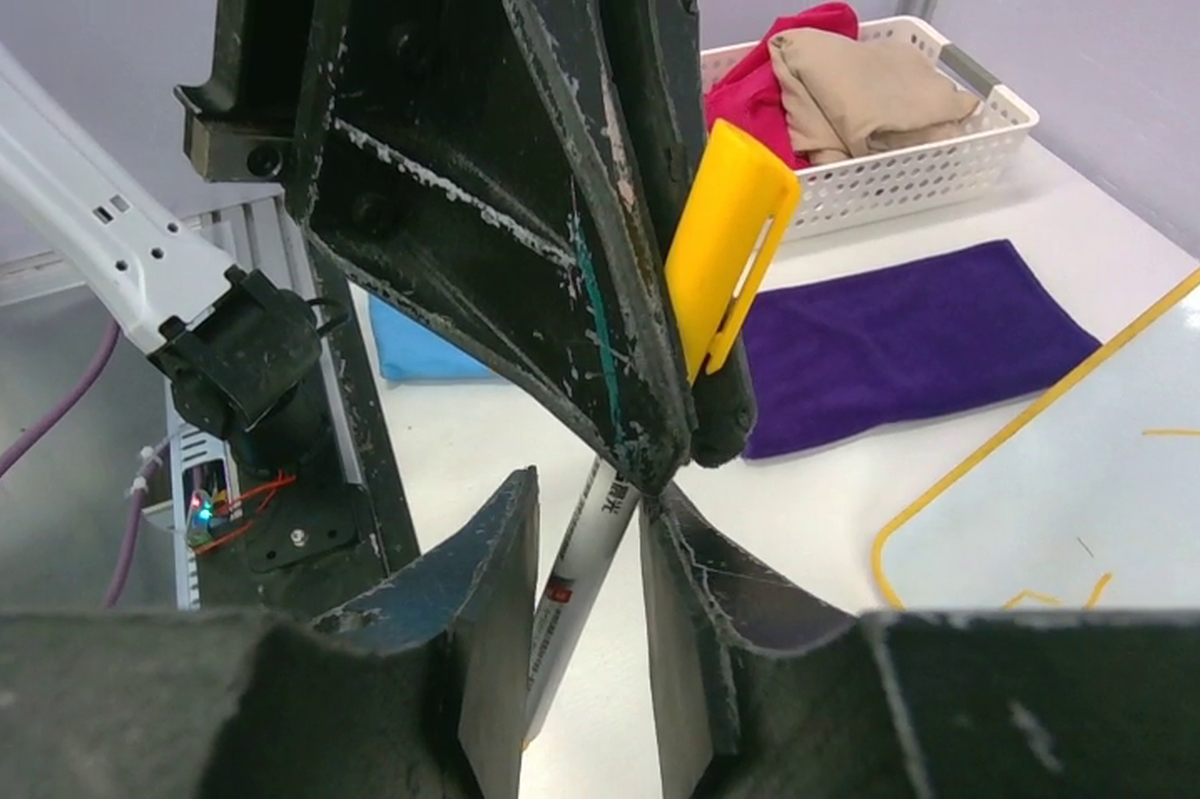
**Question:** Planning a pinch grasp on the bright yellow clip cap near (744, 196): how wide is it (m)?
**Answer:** Approximately 0.014 metres

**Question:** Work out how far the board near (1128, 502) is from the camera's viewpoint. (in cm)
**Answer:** Approximately 34.0 centimetres

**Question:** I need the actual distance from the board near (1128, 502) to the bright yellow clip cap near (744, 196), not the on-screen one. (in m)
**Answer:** Approximately 0.345 metres

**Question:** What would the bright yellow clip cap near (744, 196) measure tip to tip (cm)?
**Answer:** Approximately 3.1 centimetres

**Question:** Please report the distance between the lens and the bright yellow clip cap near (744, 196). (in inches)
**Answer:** Approximately 3.9 inches

